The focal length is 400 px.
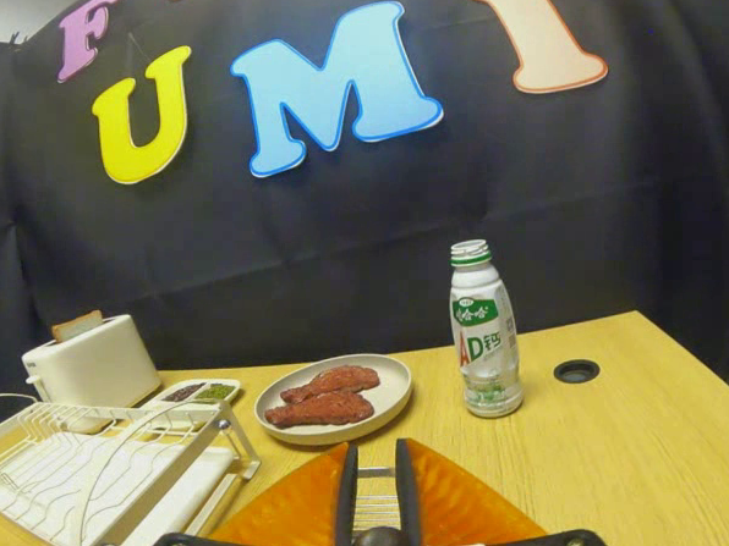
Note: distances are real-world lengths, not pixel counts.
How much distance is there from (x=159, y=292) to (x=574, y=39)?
0.952 metres

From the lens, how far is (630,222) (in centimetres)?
52.1

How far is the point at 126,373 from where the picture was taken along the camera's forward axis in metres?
0.579

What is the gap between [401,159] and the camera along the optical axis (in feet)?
1.982

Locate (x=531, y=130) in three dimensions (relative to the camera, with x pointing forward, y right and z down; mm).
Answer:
(538, 251, -253)

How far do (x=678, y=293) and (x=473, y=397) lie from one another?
0.452m

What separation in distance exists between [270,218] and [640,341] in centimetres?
61.1

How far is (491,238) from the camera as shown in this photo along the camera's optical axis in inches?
23.22

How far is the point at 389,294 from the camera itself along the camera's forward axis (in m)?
0.652

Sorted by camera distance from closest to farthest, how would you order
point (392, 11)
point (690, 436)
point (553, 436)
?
point (690, 436) → point (553, 436) → point (392, 11)

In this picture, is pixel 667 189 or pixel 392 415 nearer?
pixel 392 415

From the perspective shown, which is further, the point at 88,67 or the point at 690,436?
the point at 88,67

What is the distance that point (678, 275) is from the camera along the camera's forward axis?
0.511 meters

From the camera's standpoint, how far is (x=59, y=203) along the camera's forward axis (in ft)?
2.544

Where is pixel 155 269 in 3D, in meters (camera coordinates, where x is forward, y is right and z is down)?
(0.759, -0.436, -0.012)

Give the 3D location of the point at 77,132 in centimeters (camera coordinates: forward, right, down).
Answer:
(75.4, -72.2, -41.0)

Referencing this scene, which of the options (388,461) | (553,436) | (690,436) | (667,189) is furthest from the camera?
(667,189)

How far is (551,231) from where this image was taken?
56.1cm

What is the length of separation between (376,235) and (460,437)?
394 millimetres

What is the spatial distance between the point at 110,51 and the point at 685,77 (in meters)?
1.256

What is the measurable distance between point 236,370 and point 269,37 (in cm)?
72.5

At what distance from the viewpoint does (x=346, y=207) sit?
2.111 feet
